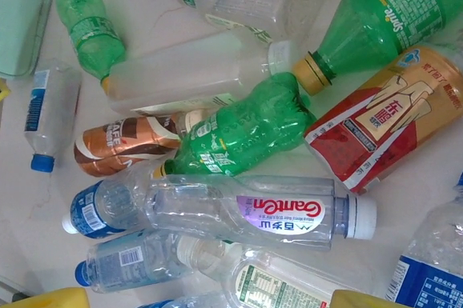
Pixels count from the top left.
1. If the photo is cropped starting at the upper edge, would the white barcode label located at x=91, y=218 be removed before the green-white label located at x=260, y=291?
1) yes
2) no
1
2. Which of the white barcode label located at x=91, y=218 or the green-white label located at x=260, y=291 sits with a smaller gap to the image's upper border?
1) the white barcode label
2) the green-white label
1
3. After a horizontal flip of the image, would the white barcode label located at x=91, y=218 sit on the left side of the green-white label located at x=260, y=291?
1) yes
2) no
2
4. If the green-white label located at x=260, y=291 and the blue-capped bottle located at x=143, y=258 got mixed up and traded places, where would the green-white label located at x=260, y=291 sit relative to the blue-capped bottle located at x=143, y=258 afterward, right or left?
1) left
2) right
1
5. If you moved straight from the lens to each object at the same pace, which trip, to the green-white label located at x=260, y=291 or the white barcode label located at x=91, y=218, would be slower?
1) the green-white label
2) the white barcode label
2
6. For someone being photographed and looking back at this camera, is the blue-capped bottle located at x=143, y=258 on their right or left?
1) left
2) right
2
